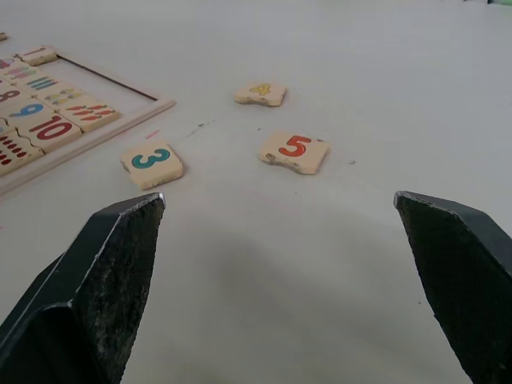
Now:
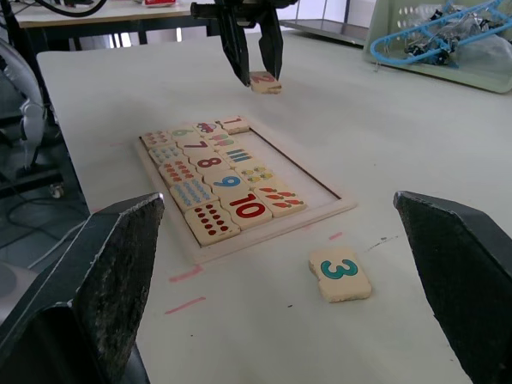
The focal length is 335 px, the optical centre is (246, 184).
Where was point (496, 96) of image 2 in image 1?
out of view
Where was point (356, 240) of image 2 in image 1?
[173, 132]
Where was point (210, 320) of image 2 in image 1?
[7, 245]
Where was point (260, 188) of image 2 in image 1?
[67, 108]
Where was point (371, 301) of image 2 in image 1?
[186, 178]
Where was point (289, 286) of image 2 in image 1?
[101, 189]
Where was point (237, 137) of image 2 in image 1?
[41, 67]
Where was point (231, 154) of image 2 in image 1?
[33, 83]
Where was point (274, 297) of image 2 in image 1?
[83, 204]
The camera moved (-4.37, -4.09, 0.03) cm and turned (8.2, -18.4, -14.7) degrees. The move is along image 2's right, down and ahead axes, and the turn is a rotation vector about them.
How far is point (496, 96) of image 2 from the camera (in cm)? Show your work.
Match in image 1: out of view, so can't triangulate
Depth by eye ≈ 45.2 cm
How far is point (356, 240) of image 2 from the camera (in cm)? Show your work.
Match in image 1: (173, 132)
Lens distortion: small
Without the rotation = (173, 132) rotated by (-8.2, 18.4, 14.7) degrees = (290, 178)
Disparity in x = 290 - 356 = -66 px
Pixels from centre = 290 - 246 = 44 px
Depth = (focal length × move right - pixels from centre × move ahead) / disparity = (335 × (-4.37) - 44 × 0.03) / (-66) = (-1463.95 - 1.32) / (-66) = -1465.27 / (-66) = 22.2 cm
